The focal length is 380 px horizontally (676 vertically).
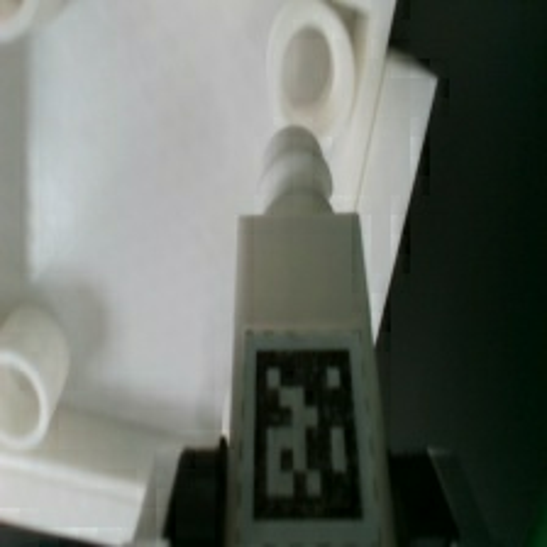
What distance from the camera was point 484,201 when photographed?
0.19 metres

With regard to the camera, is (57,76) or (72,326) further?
(72,326)

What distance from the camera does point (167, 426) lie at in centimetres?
21.1

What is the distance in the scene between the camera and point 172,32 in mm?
164

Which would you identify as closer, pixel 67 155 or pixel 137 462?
pixel 67 155

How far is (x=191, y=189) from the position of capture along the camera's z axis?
181 millimetres

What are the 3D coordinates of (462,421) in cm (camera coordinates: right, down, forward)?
(10.8, 5.0, 22.6)

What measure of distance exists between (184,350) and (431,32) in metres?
0.15

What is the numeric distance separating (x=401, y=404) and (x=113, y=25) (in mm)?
182

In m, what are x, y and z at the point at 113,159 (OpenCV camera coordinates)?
(-0.074, -0.028, 0.175)

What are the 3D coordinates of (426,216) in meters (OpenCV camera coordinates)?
(0.074, -0.015, 0.192)

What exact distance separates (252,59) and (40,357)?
12.8 cm

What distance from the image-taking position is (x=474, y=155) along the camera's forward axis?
0.19 meters

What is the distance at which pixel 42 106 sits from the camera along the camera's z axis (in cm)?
16.6

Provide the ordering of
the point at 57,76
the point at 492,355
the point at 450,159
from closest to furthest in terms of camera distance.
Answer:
the point at 57,76, the point at 450,159, the point at 492,355

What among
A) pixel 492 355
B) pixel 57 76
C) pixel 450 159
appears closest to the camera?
pixel 57 76

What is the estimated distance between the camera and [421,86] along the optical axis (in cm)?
15.7

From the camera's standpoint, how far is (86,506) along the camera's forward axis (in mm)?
192

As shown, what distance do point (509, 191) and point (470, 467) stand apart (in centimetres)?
10.0

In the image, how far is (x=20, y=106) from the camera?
6.53 inches

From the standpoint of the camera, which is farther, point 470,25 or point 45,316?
point 45,316

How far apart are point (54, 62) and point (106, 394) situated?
97 millimetres

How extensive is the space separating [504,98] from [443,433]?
111mm
